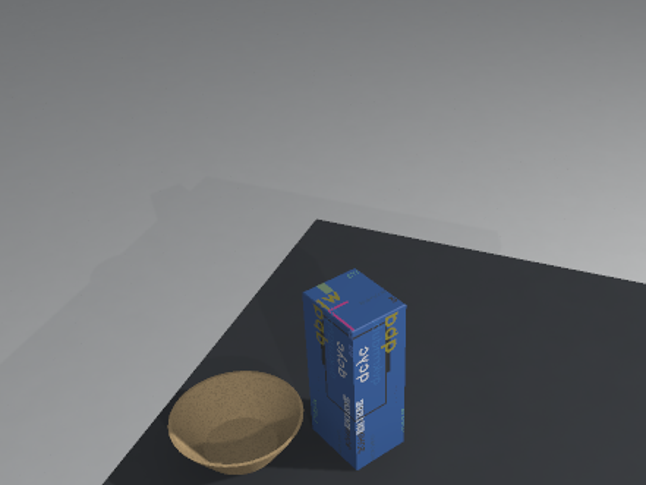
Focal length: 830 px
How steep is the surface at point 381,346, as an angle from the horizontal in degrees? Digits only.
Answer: 90
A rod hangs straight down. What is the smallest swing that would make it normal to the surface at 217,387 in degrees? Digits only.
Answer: 58
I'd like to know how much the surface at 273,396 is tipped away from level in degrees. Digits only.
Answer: 57
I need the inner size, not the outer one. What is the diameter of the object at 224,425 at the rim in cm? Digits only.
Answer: 10.7
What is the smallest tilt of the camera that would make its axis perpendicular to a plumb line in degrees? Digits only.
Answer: 33
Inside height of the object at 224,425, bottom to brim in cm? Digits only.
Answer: 3.4
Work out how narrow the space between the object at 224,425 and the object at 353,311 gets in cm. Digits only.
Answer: 0.8
